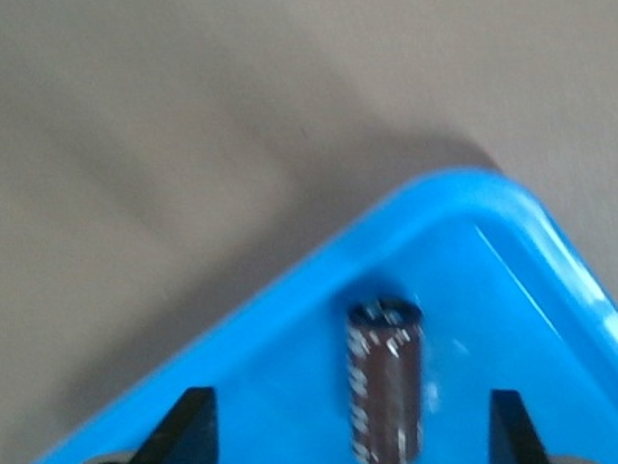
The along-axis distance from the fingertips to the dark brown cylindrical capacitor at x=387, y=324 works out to 61 mm.
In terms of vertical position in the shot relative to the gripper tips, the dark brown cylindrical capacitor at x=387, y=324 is further up.
